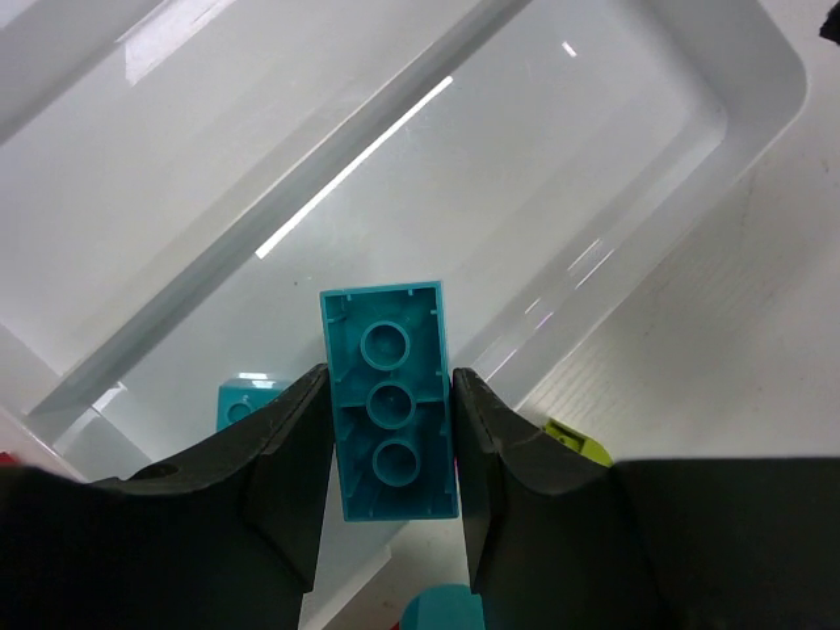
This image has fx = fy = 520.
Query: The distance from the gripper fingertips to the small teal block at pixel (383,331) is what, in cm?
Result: About 1.8 centimeters.
